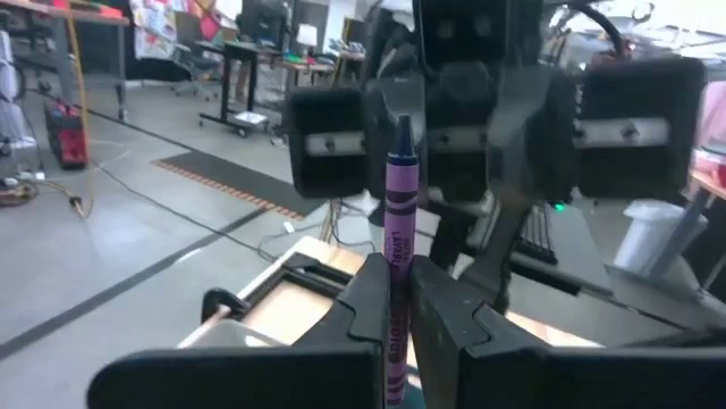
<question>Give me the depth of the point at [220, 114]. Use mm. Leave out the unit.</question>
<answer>4277</answer>
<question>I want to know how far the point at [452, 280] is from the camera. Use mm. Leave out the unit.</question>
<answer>88</answer>
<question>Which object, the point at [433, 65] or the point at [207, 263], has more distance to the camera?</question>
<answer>point at [207, 263]</answer>
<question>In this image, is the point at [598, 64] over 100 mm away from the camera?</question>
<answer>yep</answer>
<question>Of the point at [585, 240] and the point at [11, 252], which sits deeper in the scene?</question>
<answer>point at [11, 252]</answer>
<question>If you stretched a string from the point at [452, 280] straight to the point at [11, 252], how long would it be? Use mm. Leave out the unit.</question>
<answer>2513</answer>
